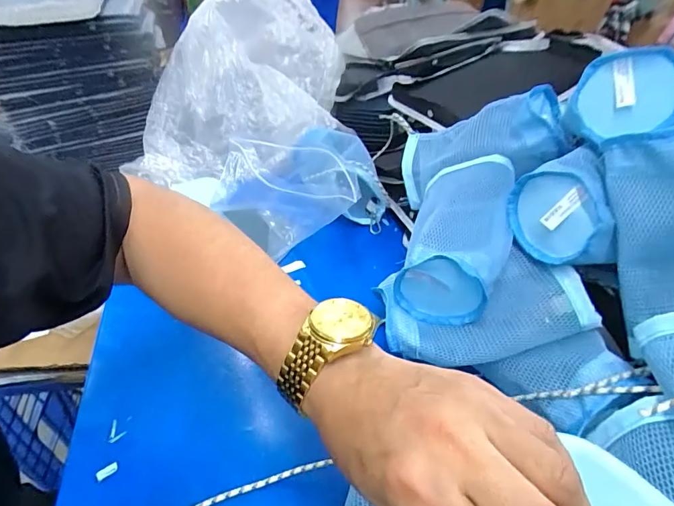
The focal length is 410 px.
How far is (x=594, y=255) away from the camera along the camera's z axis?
39.8 centimetres

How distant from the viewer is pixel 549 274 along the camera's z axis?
42.4 centimetres

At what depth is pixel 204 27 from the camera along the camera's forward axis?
790 millimetres

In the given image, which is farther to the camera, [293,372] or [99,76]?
[99,76]

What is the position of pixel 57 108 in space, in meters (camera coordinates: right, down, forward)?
(-0.570, -0.295, 0.799)

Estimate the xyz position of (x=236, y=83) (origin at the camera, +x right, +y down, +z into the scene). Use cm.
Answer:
(-19.6, -33.0, 78.3)

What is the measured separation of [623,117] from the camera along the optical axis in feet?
1.435

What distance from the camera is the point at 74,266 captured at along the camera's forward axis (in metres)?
0.260

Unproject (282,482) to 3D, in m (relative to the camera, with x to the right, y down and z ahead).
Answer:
(-0.050, 0.209, 0.369)

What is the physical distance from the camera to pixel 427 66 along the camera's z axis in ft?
2.975

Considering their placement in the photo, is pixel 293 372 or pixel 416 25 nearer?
pixel 293 372

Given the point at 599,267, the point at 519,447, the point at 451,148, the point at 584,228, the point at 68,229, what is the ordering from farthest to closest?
the point at 451,148, the point at 599,267, the point at 584,228, the point at 68,229, the point at 519,447

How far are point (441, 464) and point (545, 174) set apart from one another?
1.103 ft

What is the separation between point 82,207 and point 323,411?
0.671 ft

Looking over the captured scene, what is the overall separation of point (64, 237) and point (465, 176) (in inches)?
17.68

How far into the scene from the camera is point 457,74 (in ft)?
2.536

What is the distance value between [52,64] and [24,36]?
6.1 cm

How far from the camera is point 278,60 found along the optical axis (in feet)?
2.721

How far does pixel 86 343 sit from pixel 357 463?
1.923 feet

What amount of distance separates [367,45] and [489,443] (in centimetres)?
126.6

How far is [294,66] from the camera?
34.70 inches

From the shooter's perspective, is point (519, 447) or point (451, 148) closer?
point (519, 447)

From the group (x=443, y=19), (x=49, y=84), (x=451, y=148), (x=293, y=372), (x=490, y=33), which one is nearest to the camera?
(x=293, y=372)
